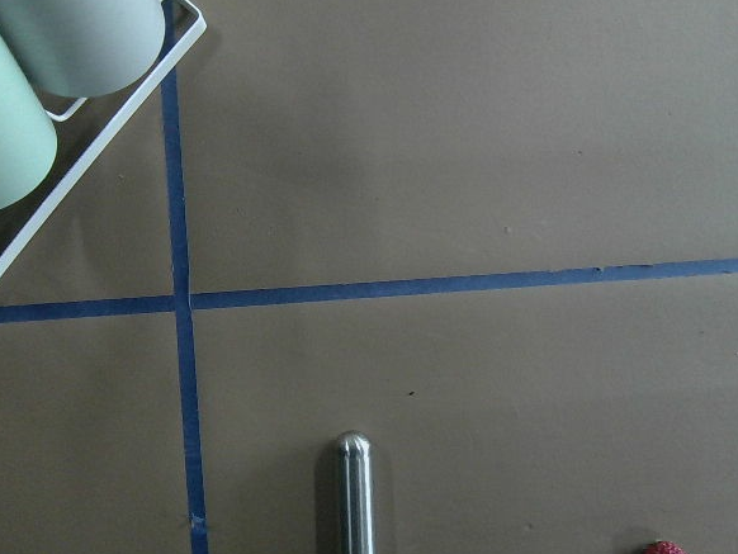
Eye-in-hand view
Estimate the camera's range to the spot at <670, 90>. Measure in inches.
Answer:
15.3 in
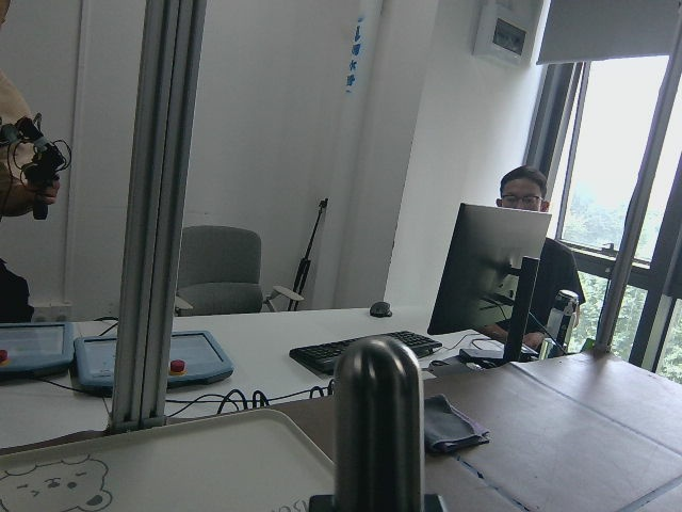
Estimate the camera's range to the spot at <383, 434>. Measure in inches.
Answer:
4.3 in
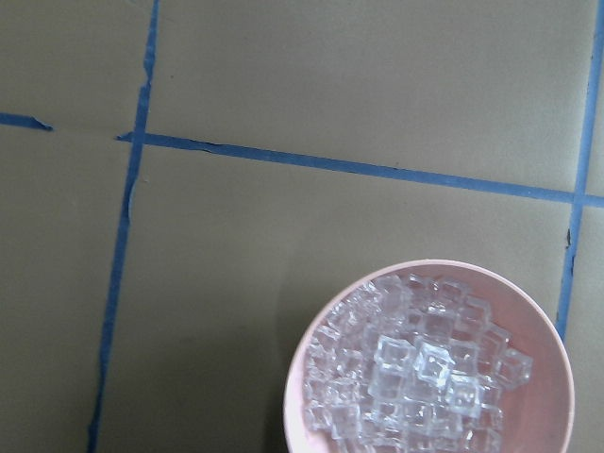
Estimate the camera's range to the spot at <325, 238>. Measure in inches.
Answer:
15.5 in
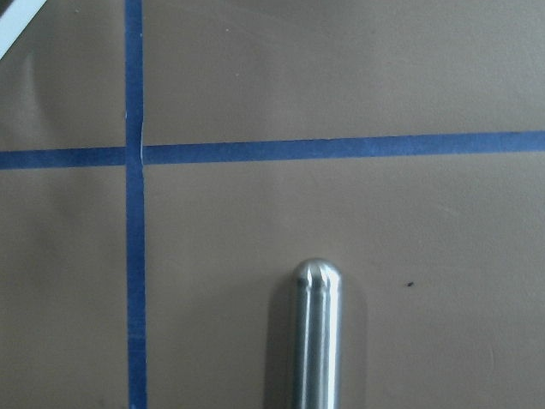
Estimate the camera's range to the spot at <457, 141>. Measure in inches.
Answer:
7.5 in
